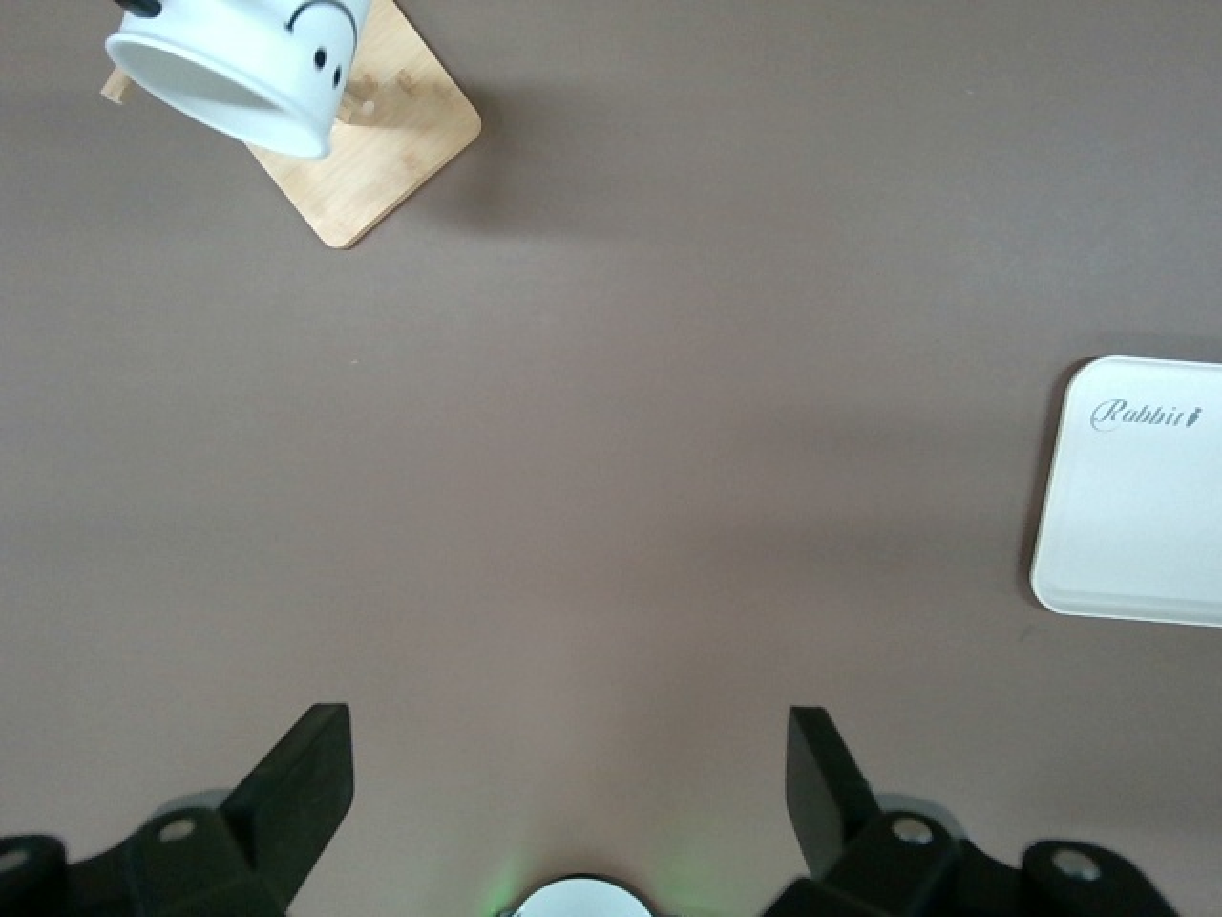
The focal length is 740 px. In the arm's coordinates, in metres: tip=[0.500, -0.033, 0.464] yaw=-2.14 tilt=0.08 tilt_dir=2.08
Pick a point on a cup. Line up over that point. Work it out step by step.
Cup: at (256, 67)
Spot straight below the gripper: (625, 452)
Offset right in the picture ~ -0.143 m
Offset up in the picture ~ 0.207 m
Picture right, in the arm's axes = (cos(yaw), sin(yaw)) = (cos(-2.14), sin(-2.14)) = (-0.539, -0.842)
Picture up, in the arm's axes = (-sin(yaw), cos(yaw)) = (0.842, -0.539)
Move = offset right * picture right + offset up * picture up = -0.143 * (-0.539, -0.842) + 0.207 * (0.842, -0.539) = (0.251, 0.009) m
New position = tip + move = (0.500, -0.033) + (0.251, 0.009) = (0.751, -0.024) m
Length of the move = sqrt(0.251**2 + 0.009**2) = 0.251 m
Lined up already (within 0.02 m)? 0.251 >= 0.02, so no
